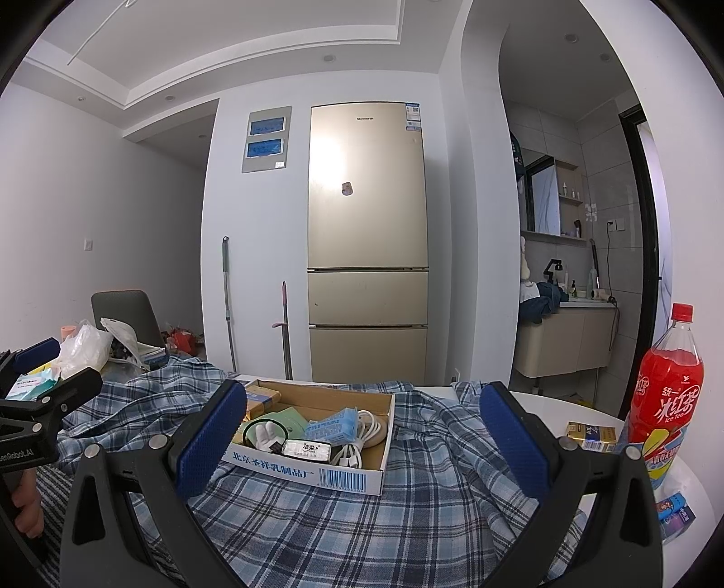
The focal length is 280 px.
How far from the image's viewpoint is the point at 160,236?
2.601 metres

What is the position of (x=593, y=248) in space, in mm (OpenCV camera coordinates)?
(1762, -406, 1534)

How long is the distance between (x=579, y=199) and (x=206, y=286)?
2.838 meters

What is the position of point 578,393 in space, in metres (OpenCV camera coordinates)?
(1.800, 0.756, 1.678)

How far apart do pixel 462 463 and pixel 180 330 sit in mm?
3346

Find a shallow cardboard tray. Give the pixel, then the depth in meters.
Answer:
[312, 473], 0.250 meters

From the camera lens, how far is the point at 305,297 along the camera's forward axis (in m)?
1.733

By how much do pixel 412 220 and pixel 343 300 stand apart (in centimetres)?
45.8

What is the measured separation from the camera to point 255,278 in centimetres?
173.7

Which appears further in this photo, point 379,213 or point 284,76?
point 284,76

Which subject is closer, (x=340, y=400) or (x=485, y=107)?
(x=340, y=400)

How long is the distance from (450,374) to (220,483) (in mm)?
1599

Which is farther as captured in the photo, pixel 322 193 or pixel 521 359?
pixel 521 359

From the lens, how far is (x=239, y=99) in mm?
1584

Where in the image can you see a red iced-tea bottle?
(665, 407)

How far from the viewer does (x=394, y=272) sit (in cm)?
117.8

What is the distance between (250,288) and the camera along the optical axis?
1.747 metres

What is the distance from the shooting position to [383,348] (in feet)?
3.993

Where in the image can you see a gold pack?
(590, 436)

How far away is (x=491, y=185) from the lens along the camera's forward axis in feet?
3.876
